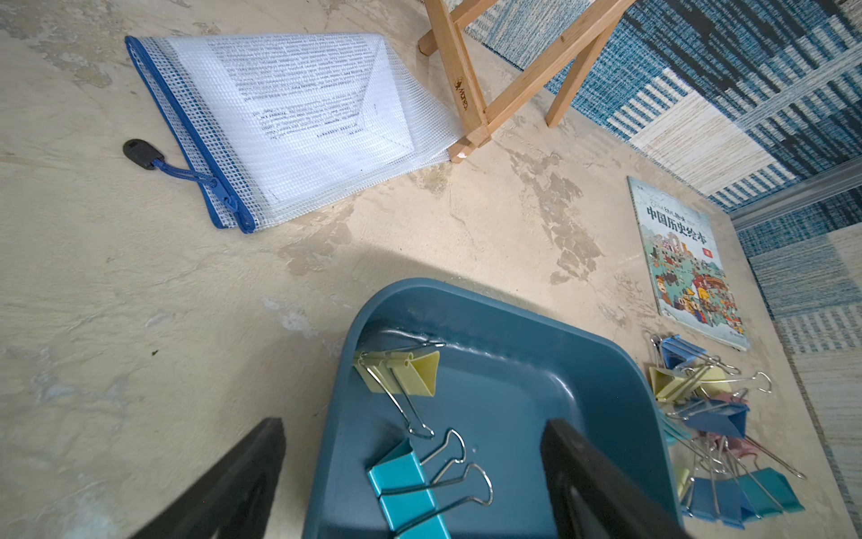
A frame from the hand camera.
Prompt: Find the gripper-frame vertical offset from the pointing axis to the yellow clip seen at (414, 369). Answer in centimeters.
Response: down 3.7 cm

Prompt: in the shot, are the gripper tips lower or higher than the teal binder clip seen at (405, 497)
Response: higher

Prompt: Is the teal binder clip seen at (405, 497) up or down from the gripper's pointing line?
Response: down

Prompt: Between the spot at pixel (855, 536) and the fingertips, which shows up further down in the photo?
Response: the spot at pixel (855, 536)

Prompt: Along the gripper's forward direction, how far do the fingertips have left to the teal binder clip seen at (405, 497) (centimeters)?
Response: 3.6 cm

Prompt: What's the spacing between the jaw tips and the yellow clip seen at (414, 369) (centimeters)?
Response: 7.2 cm

